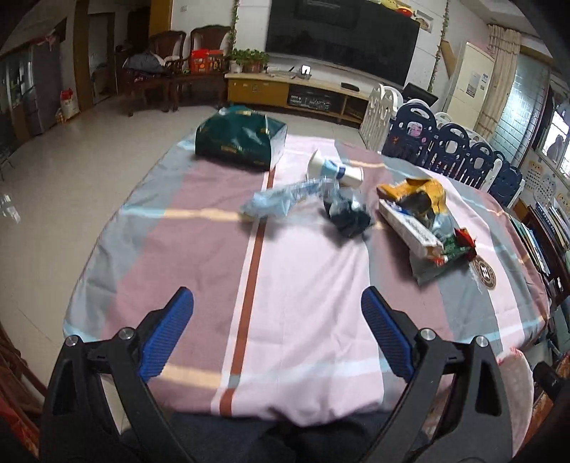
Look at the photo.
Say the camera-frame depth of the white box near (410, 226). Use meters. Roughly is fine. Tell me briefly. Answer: About 0.26 m.
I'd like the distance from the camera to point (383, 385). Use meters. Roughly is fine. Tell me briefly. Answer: Approximately 0.15 m.
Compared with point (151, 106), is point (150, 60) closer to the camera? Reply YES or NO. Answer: YES
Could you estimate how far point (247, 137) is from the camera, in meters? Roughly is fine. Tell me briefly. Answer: 0.35 m or so.
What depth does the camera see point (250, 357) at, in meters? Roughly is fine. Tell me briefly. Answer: Approximately 0.17 m.
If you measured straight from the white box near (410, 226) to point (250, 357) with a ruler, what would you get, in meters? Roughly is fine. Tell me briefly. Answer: Around 0.25 m.
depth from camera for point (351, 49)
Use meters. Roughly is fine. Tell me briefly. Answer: Roughly 1.70 m.
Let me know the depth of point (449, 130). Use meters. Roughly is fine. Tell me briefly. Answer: Roughly 1.11 m.
